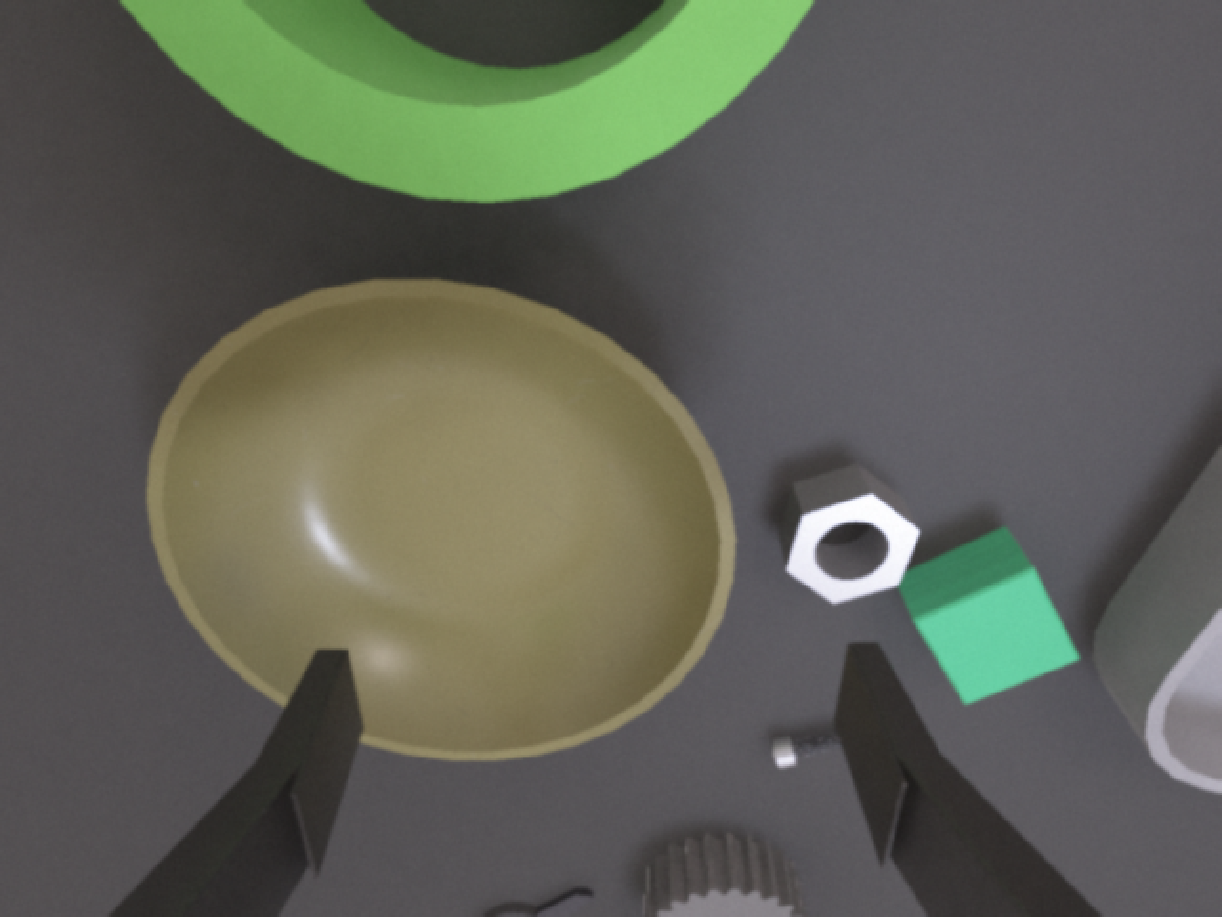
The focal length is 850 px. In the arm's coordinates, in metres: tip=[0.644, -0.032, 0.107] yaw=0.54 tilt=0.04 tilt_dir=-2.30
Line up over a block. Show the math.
Block: at (986, 616)
Where the gripper would land: (609, 475)
Offset right in the image ≈ 0.085 m
Offset up in the image ≈ -0.029 m
Image right, in the arm's axes = (cos(yaw), sin(yaw)) = (cos(0.54), sin(0.54)) = (0.858, 0.514)
Image up, in the arm's axes = (-sin(yaw), cos(yaw)) = (-0.514, 0.858)
Move = offset right · image right + offset up · image up = 0.085 · (0.858, 0.514) + (-0.029) · (-0.514, 0.858) = (0.088, 0.019) m
Target = tip + move = (0.644, -0.032) + (0.088, 0.019) = (0.732, -0.013) m
Length of the move = √(0.088² + 0.019²) = 0.090 m
Lined up already (within 0.02 m)? 0.090 ≥ 0.02, so no
